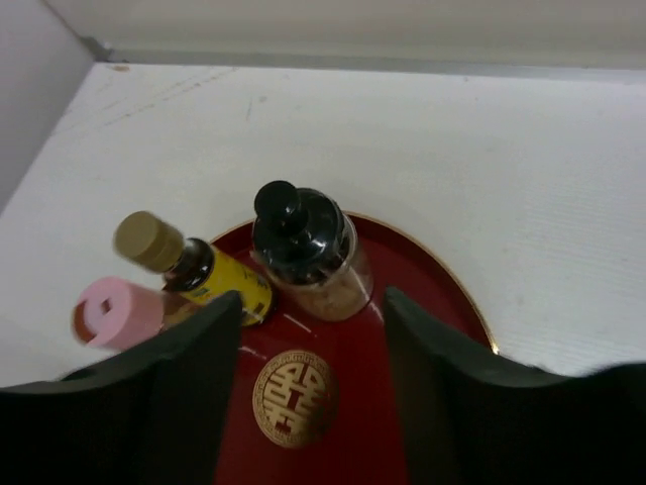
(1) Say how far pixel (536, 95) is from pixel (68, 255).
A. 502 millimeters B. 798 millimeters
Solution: A.
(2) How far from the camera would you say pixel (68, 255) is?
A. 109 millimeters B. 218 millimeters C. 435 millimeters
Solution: C.
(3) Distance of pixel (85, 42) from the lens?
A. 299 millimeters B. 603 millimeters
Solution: B.
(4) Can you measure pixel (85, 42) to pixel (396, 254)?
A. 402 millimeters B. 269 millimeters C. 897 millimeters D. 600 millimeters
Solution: D.
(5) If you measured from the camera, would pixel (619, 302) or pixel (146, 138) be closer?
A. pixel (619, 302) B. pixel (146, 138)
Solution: A.
